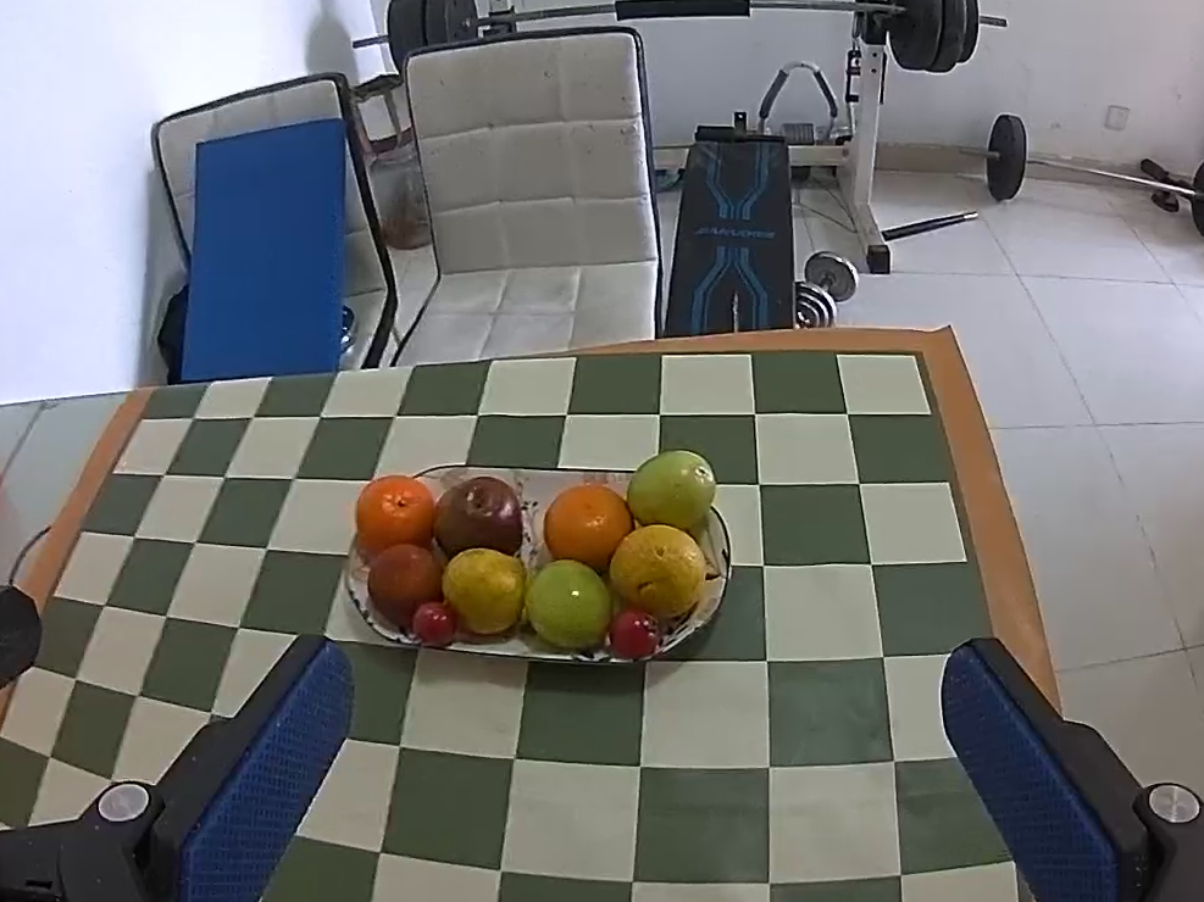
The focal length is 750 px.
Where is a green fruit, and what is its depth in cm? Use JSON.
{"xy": [565, 596], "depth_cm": 46.2}
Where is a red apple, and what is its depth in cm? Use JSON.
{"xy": [437, 624], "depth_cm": 46.0}
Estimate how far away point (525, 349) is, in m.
1.172
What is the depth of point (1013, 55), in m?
2.020
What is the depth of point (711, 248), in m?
1.769
